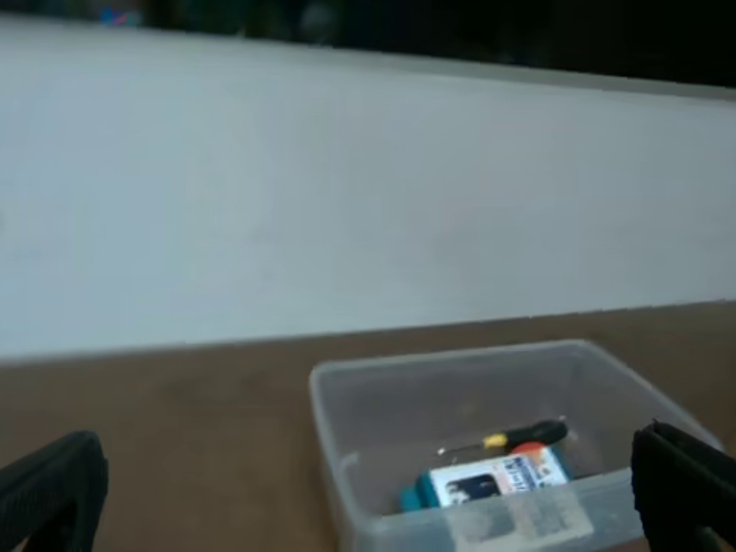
Say the depth of the container at pixel column 397, row 414. A rough figure will do. Answer in a sentence. Answer: The range from the camera to the container at pixel column 397, row 414 is 50 centimeters.
what is distance between the container at pixel column 397, row 414 and the box at pixel column 482, row 483
A rough figure will do. Answer in a sentence. Answer: Going straight from the container at pixel column 397, row 414 to the box at pixel column 482, row 483 covers 12 centimeters.
Find the distance between the pale wall at pixel column 350, row 200 and the camera. A rough figure will do. Answer in a sentence. Answer: The pale wall at pixel column 350, row 200 lies at roughly 66 centimeters from the camera.
Depth estimate for the box at pixel column 482, row 483, please. A rough figure will do. Answer in a sentence. Answer: The range from the camera to the box at pixel column 482, row 483 is 41 centimeters.
What depth does the camera see the screwdriver at pixel column 514, row 439 at? A rough figure will do. Answer in a sentence. Answer: The z-distance from the camera to the screwdriver at pixel column 514, row 439 is 50 centimeters.
Relative to the camera, is the spot at pixel column 607, row 101 nearer than the spot at pixel column 37, row 256? Return a boolean. Answer: false
Can you tell how far the spot at pixel column 563, row 304 is from the camera? A rough figure will do. Answer in a sentence. Answer: From the viewpoint of this photo, the spot at pixel column 563, row 304 is 85 centimeters away.
depth of the spot at pixel column 566, row 209
A rough figure will do. Answer in a sentence. Answer: The spot at pixel column 566, row 209 is at a depth of 77 centimeters.
